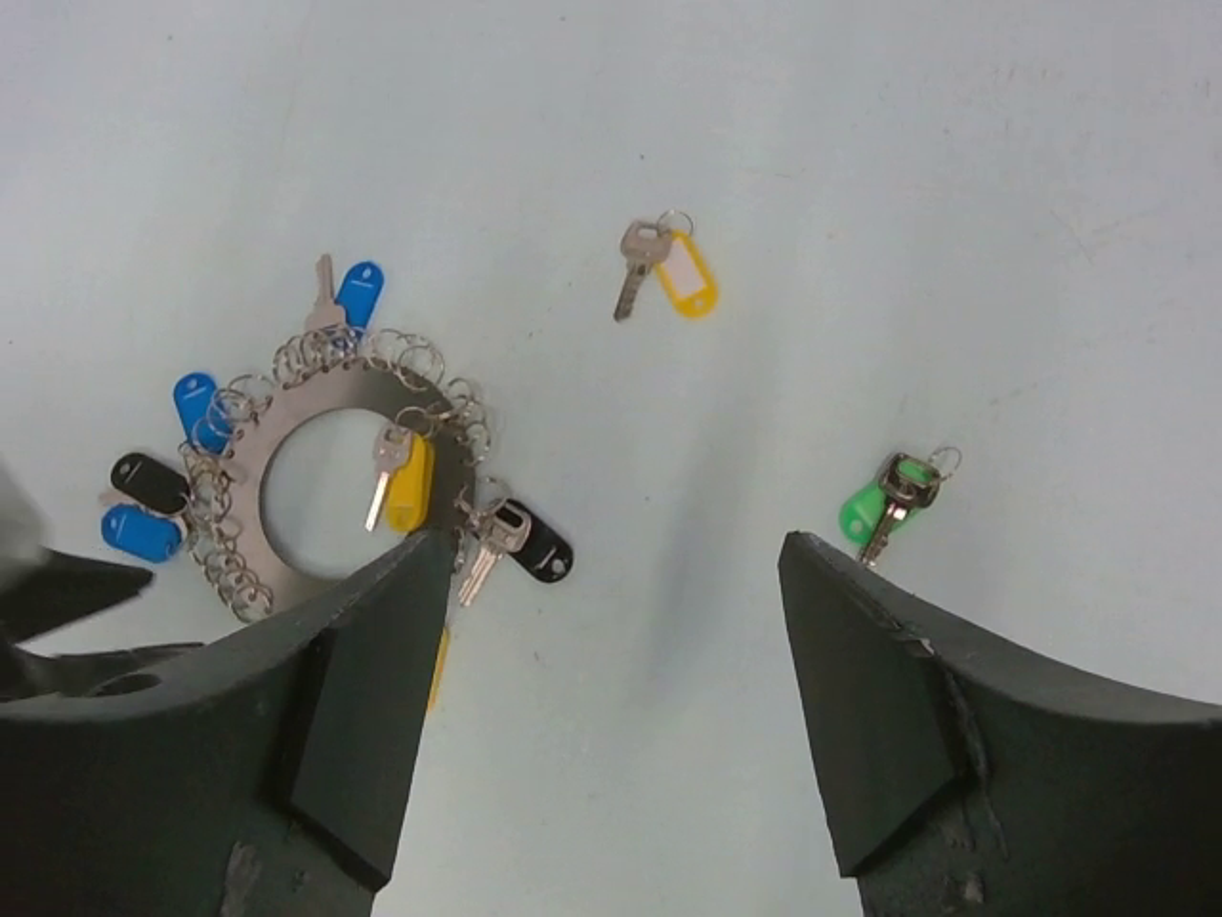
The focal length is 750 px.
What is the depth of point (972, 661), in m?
0.082
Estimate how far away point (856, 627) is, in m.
0.102
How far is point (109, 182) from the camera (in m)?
0.436
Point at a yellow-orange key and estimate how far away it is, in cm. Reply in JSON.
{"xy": [409, 491], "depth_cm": 36.3}
